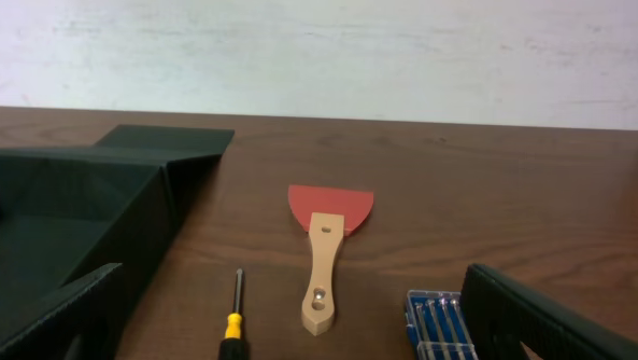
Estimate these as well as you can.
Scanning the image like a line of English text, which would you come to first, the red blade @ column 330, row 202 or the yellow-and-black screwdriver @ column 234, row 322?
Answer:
The yellow-and-black screwdriver
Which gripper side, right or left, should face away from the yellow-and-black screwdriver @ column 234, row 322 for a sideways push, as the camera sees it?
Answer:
Right
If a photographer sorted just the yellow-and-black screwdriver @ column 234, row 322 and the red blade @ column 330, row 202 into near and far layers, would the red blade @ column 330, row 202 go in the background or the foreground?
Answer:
The background
